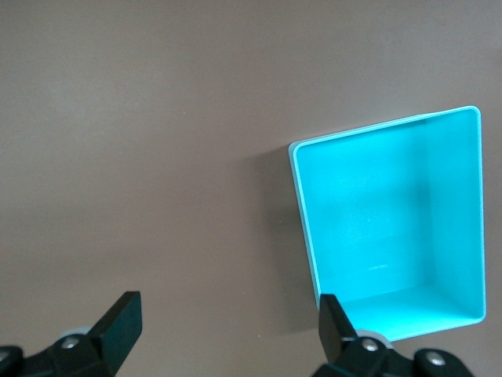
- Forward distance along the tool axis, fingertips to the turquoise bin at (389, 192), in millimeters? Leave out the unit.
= 341
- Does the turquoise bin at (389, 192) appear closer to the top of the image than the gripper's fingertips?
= yes
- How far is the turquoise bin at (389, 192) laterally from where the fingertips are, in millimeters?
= 241 right
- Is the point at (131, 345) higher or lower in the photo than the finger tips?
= lower
